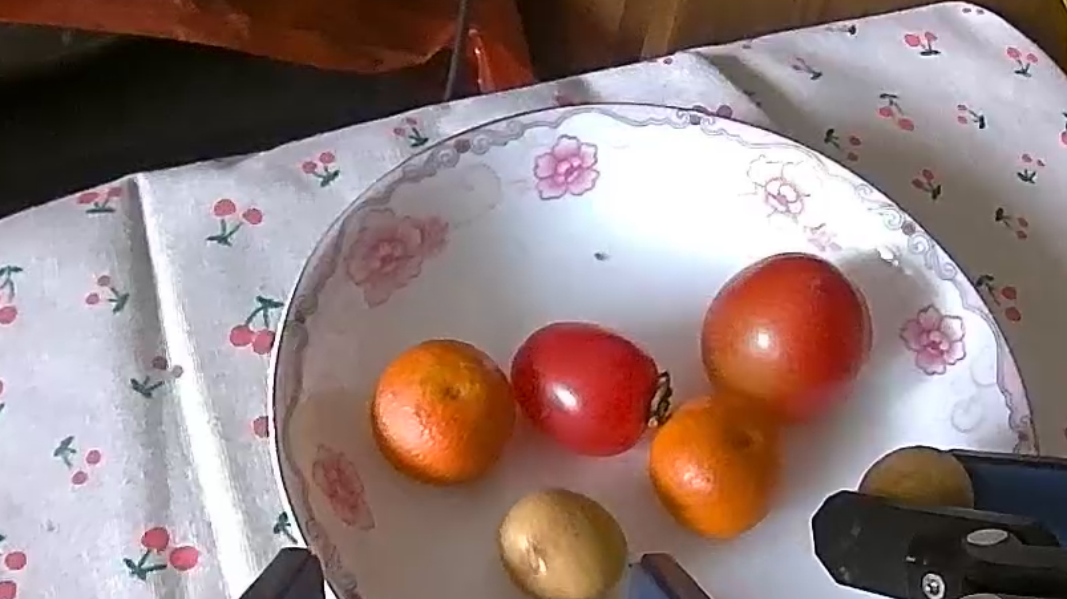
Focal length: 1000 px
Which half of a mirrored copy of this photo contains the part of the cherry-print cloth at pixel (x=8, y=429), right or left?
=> right
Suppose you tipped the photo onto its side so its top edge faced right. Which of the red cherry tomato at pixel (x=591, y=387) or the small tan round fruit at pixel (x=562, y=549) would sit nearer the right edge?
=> the red cherry tomato
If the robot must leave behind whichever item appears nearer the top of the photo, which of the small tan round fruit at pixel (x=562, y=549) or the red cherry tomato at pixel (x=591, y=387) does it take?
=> the small tan round fruit
